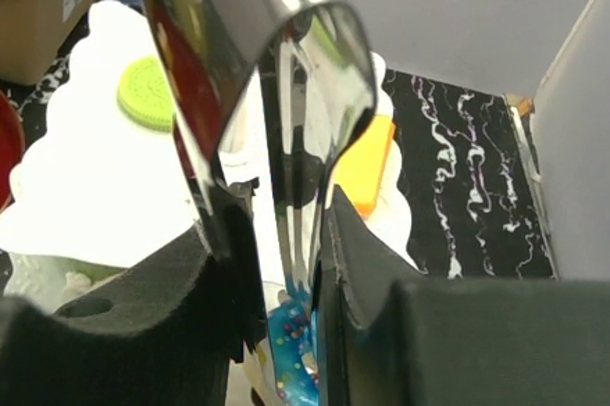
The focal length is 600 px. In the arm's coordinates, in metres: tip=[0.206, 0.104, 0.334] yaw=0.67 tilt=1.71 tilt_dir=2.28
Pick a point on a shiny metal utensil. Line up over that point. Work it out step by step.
Shiny metal utensil: at (248, 13)
Where the gripper would land: below the picture
Offset right in the picture ~ -0.018 m
Offset up in the picture ~ -0.038 m, after correcting for the viewing angle (in raw pixels, the point is above the landing spot)
Picture right, in the arm's axes = (cos(yaw), sin(yaw)) = (cos(0.67), sin(0.67)) = (0.784, 0.621)
Picture up, in the arm's axes = (-sin(yaw), cos(yaw)) = (-0.621, 0.784)
Move = offset right * picture right + offset up * picture up = -0.018 * (0.784, 0.621) + (-0.038) * (-0.621, 0.784) = (0.009, -0.041) m
New position = tip + move = (0.206, 0.104) + (0.009, -0.041) = (0.215, 0.063) m
Length of the move = sqrt(0.009**2 + (-0.041)**2) = 0.042 m
Lined up before moving (within 0.02 m)? 0.042 >= 0.02, so no
